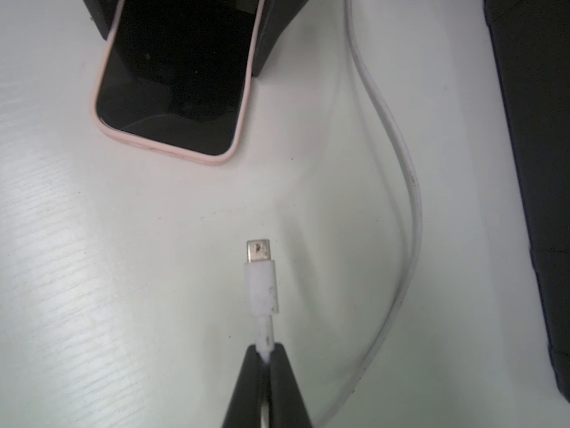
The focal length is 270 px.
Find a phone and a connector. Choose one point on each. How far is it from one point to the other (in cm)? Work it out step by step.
Phone: at (170, 100), depth: about 15.2 cm
Connector: at (259, 268), depth: about 8.8 cm
Offset across the image: about 8.9 cm
Depth offset = 15.2 - 8.8 = 6.4 cm
Straight-line distance = sqrt(offset across the image^2 + depth offset^2) = sqrt(8.9^2 + 6.4^2) = 11.0 cm
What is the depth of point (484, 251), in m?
0.208
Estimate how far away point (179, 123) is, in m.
0.152
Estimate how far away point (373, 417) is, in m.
0.174
